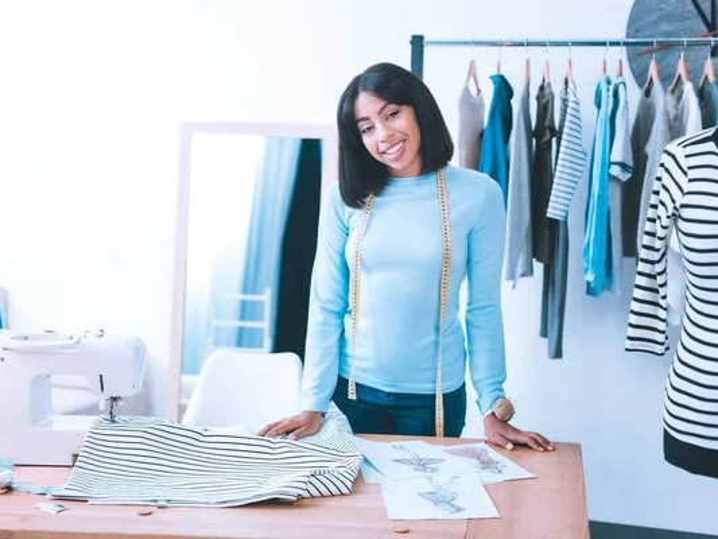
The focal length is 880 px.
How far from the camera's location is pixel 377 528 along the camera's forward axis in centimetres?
142

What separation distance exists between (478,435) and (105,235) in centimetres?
185

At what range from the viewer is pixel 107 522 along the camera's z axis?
1435 mm

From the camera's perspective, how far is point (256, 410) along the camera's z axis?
2.56m

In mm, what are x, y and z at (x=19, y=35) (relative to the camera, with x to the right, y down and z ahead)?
(-1513, -1042, 3941)

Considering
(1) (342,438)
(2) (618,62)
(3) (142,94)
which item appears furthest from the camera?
(3) (142,94)

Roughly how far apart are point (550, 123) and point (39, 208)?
2.35 meters

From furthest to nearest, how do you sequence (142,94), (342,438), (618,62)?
(142,94)
(618,62)
(342,438)

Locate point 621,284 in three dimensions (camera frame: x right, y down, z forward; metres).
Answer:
(0.95, 0.06, 3.18)

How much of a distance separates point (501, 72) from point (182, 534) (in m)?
2.45

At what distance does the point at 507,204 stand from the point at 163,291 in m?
1.66

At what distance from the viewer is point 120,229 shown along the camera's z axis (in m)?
3.91

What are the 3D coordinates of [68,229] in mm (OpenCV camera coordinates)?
(-1309, -179, 3978)

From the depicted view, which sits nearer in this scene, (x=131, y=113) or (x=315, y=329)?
(x=315, y=329)

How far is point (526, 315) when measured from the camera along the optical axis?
3.40 metres

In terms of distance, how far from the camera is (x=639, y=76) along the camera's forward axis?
10.5 ft

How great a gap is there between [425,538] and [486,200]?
0.83 metres

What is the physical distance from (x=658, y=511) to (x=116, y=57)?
2.90 metres

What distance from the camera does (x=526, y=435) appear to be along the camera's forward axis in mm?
1849

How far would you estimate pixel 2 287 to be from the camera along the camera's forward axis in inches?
159

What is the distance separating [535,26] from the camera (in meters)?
3.33

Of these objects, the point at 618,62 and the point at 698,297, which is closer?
the point at 698,297
